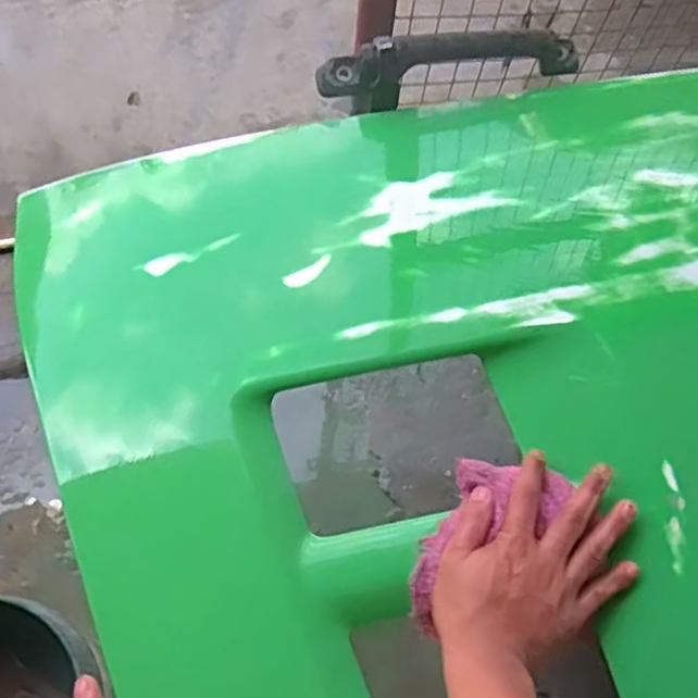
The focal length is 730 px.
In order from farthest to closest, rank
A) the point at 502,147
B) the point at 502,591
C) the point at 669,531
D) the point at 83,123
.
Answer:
the point at 83,123 > the point at 502,147 > the point at 669,531 > the point at 502,591

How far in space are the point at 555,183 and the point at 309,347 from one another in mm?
327

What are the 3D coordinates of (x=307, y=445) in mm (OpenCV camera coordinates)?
(-77, 177, 1345)

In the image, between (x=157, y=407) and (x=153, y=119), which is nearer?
(x=157, y=407)

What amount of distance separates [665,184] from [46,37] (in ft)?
4.966

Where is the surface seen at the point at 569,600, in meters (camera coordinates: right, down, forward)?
(0.154, 0.177, 0.514)

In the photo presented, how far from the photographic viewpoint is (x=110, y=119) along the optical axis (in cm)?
160.3

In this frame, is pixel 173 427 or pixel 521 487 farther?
pixel 173 427

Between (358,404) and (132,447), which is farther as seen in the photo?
(358,404)

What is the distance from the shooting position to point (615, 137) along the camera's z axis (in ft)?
2.428

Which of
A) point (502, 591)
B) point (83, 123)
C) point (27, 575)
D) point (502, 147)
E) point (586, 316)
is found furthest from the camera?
point (83, 123)

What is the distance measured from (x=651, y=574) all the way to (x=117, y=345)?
79.1cm

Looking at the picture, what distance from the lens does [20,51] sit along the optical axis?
5.443 feet

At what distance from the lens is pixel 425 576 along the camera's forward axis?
1.754 ft

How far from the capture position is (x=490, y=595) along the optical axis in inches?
19.52

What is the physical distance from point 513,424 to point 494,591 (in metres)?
0.154

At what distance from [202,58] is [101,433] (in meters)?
1.045

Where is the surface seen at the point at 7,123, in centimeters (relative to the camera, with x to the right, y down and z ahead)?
(-73.4, -48.4, 157.2)

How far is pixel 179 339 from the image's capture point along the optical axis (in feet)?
3.842

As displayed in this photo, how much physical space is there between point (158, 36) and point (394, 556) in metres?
1.562

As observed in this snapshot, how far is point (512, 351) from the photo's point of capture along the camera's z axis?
619 millimetres

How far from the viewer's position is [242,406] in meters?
0.590

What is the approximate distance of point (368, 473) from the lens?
1.331 m
